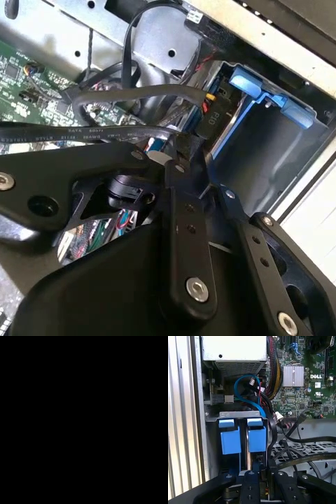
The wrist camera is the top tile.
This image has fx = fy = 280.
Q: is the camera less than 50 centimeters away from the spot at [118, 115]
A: yes
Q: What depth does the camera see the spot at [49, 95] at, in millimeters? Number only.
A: 289
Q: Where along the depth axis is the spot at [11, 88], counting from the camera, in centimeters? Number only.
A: 28.9
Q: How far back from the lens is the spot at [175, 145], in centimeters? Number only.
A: 13.9
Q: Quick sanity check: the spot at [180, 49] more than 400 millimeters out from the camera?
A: no
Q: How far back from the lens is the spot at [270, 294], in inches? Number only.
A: 2.7
